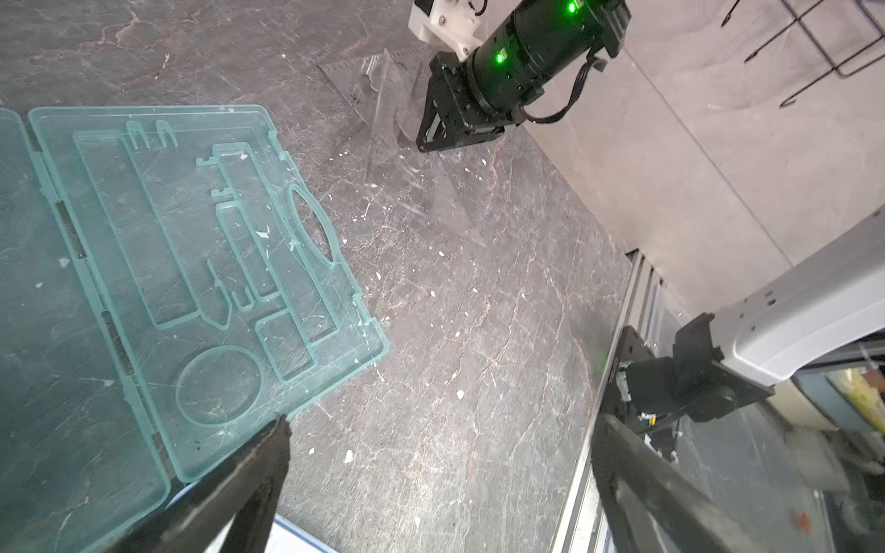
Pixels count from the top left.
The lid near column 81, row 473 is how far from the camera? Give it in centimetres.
16.4
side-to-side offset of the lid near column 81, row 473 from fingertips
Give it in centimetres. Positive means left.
19.0
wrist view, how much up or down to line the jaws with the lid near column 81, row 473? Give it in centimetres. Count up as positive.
-7.8
